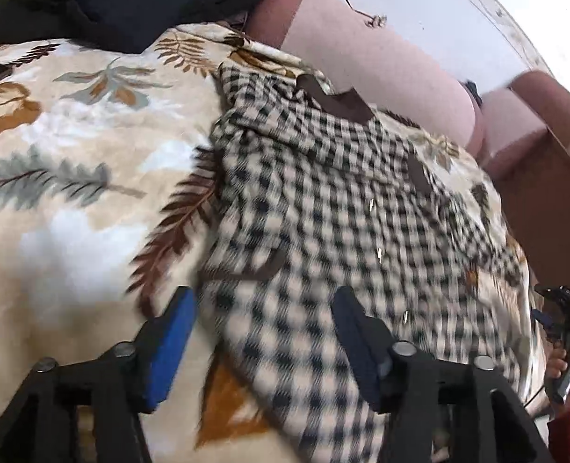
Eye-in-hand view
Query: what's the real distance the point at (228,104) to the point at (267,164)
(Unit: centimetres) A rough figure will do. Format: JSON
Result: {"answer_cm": 15}
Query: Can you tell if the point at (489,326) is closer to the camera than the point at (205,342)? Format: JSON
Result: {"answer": false}
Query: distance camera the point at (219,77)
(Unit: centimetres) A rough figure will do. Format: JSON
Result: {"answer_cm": 41}
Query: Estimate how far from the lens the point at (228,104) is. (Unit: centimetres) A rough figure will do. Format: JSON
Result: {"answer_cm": 39}
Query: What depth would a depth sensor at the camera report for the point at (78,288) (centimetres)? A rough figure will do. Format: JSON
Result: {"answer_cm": 17}
